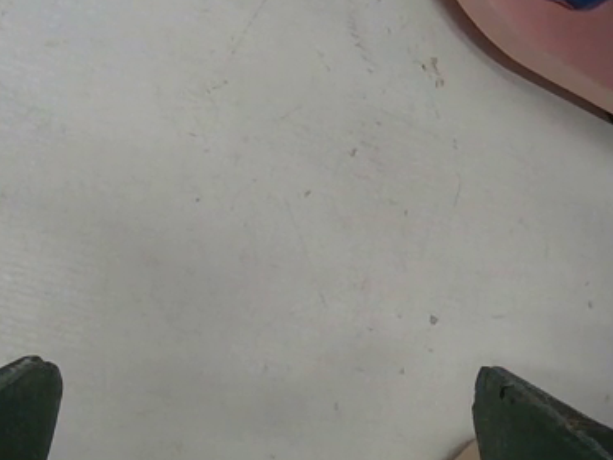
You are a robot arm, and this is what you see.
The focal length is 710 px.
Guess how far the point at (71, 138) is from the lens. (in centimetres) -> 25.9 cm.
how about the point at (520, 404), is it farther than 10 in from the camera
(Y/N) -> N.
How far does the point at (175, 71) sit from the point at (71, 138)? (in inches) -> 2.1 in.
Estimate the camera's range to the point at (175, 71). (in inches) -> 11.3 in.
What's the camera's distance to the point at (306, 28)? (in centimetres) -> 33.0 cm.
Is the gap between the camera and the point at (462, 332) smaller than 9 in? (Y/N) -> N.
